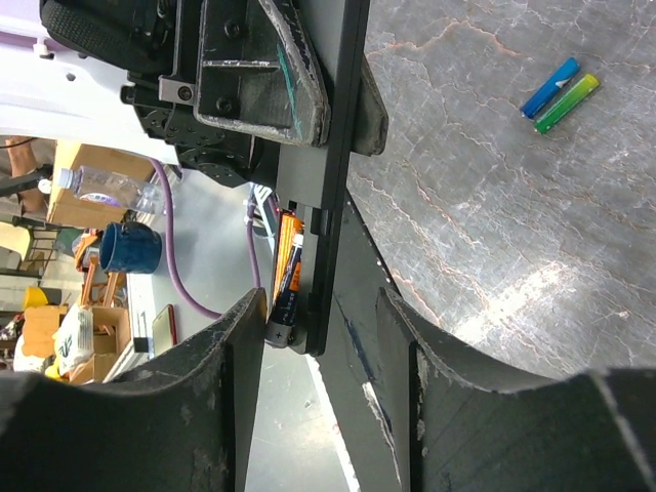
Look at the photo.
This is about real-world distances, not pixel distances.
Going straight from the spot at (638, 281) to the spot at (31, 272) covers 6.112 meters.
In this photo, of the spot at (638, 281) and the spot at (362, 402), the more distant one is the spot at (362, 402).
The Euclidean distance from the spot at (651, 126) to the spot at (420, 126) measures 0.167 meters.
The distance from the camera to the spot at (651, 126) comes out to 0.230 meters.
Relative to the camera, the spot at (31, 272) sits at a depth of 4.952 meters.
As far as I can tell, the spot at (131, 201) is 0.722 meters from the camera.
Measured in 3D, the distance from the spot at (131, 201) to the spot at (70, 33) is 0.549 meters.
